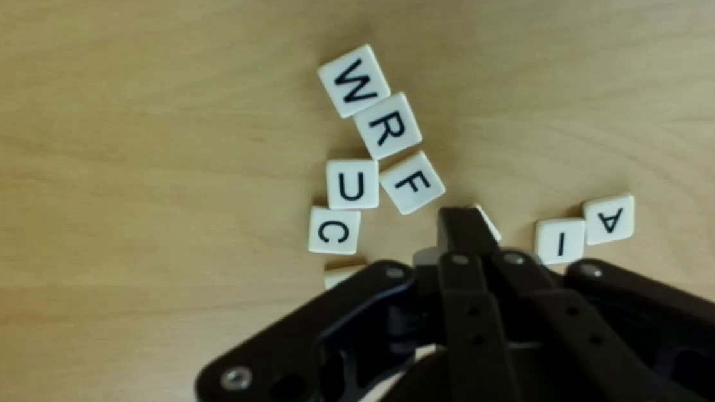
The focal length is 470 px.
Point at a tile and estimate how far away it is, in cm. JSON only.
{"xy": [353, 80], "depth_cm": 15.2}
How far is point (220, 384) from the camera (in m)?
0.08
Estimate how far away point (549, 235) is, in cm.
18.4
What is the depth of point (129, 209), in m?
0.17
